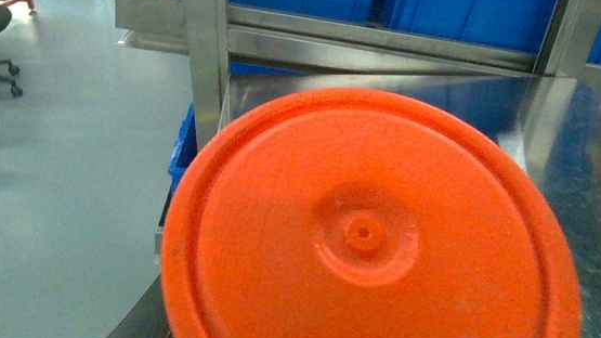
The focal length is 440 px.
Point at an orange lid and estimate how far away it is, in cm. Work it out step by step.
Pixel: (356, 242)
Edges: (165, 238), (563, 238)
Size in pixels = 563 − 165 = 398 px
Real size ≈ 6.1 cm
Depth = focal length × real size / size in pixels = 440 × 6.1 / 398 = 6.7 cm
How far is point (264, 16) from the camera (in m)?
0.770
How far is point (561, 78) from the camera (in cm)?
78.2
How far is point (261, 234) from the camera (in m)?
0.068
